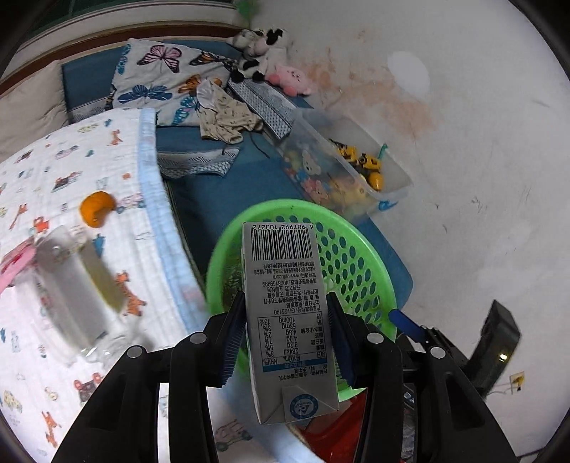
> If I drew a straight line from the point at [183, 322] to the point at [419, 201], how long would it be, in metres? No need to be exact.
0.84 metres
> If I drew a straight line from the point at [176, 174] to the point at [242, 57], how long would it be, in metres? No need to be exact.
0.85 metres
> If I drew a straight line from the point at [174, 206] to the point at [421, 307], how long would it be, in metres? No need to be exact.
1.04 metres
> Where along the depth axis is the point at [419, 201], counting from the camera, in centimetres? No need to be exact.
71 centimetres
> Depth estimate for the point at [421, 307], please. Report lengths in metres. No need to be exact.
0.81 metres
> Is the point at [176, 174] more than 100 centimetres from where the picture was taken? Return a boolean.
False
